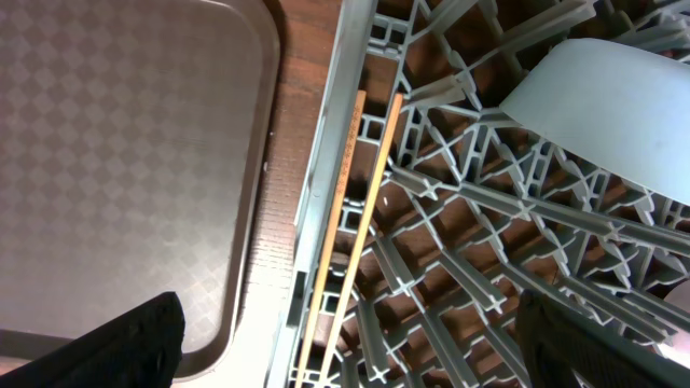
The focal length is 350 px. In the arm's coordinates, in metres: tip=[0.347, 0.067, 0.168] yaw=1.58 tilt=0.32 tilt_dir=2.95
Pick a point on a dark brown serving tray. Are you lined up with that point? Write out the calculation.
Dark brown serving tray: pixel (137, 79)
Where the gripper would land: (328, 215)
Gap right in the image ≈ -0.136 m
Gap up in the image ≈ 0.096 m
Image right, in the arm's axes = (cos(yaw), sin(yaw)) = (cos(1.58), sin(1.58)) = (-0.009, 1.000)
Image up, in the arm's axes = (-sin(yaw), cos(yaw)) = (-1.000, -0.009)
Move = gap right · image right + gap up · image up = -0.136 · (-0.009, 1.000) + 0.096 · (-1.000, -0.009) = (-0.095, -0.137) m
Goal = tip + move = (0.347, 0.067) + (-0.095, -0.137) = (0.252, -0.070) m
Length of the move = √((-0.095)² + (-0.137)²) = 0.167 m
Lined up (within 0.02 m)? 0.167 ≥ 0.02, so no
